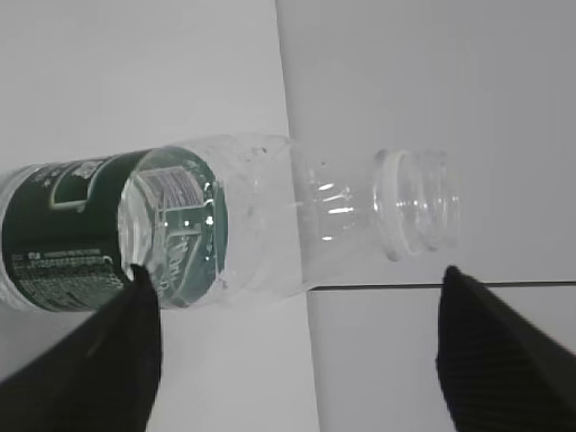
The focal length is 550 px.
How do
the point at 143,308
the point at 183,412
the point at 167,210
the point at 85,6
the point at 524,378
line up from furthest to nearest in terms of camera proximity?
1. the point at 183,412
2. the point at 85,6
3. the point at 167,210
4. the point at 143,308
5. the point at 524,378

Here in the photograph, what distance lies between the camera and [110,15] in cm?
28.9

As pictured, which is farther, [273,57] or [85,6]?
[273,57]

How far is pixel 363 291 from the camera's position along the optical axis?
475 millimetres

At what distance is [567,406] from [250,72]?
383mm

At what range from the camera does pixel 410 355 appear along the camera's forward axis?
18.18 inches

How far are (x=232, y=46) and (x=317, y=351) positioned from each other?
273 millimetres

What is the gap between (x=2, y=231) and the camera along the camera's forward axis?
19.0 cm

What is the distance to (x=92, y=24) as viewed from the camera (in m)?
0.277

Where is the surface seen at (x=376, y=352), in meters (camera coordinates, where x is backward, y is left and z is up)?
(-0.474, -0.076, -0.117)

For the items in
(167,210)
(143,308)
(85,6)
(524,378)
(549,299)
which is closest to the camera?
(524,378)

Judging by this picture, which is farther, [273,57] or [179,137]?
[273,57]

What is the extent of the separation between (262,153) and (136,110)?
13.8 cm

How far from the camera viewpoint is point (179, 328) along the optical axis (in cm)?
32.3

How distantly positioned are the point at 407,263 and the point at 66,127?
0.291 meters

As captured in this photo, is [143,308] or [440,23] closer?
[143,308]

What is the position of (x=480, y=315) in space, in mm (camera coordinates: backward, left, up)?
(-98, -34, -18)

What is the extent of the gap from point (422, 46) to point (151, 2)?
0.700 ft

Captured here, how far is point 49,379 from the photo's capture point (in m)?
0.082

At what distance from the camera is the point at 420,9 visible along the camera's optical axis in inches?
16.61

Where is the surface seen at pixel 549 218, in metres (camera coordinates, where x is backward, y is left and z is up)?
(-0.403, -0.193, -0.002)

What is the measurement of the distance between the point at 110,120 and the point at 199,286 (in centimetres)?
13.5

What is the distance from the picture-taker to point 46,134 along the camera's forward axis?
0.247 meters
